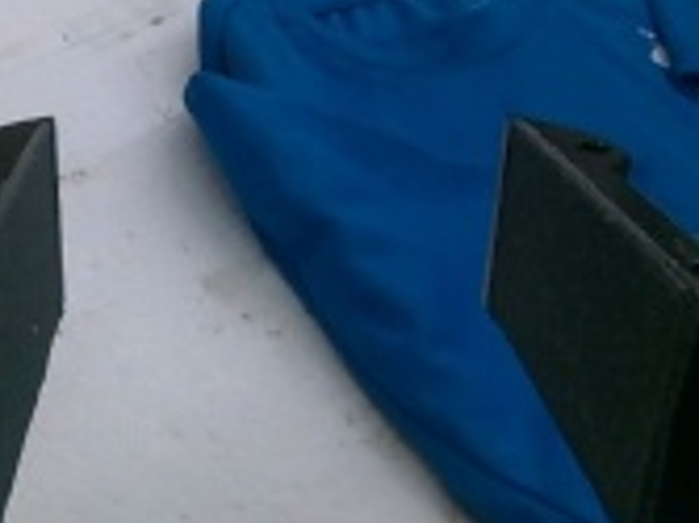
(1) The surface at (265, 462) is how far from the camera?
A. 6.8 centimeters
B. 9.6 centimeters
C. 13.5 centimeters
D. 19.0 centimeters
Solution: D
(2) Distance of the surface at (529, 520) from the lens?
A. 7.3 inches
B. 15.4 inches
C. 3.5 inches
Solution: A
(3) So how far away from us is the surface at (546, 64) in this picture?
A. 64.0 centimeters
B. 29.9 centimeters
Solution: B
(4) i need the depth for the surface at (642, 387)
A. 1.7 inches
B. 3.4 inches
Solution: B
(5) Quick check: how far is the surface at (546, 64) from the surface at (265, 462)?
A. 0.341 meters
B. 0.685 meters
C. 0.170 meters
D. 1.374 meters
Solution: C
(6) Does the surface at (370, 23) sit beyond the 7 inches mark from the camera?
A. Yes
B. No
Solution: A
